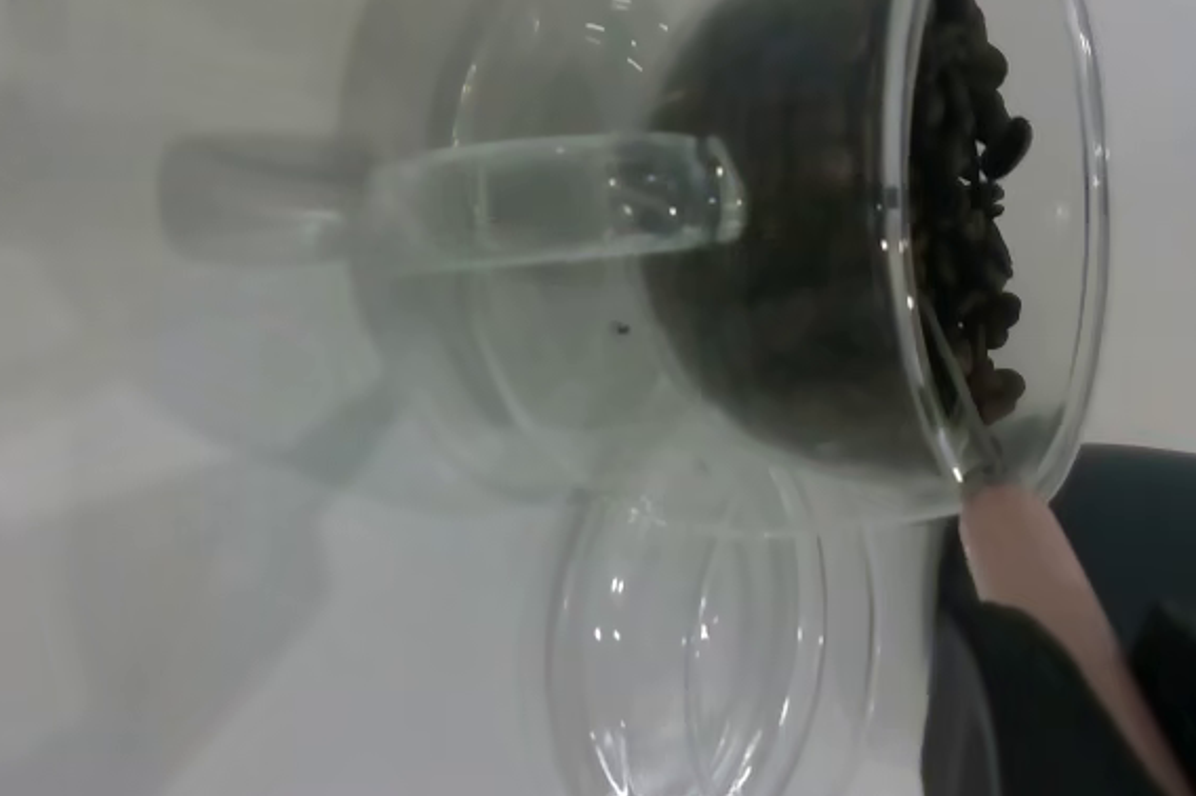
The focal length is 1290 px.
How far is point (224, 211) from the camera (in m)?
0.171
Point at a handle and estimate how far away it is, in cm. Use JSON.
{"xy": [577, 196], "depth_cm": 13.7}
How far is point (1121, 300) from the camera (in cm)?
49.3
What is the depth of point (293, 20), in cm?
18.0
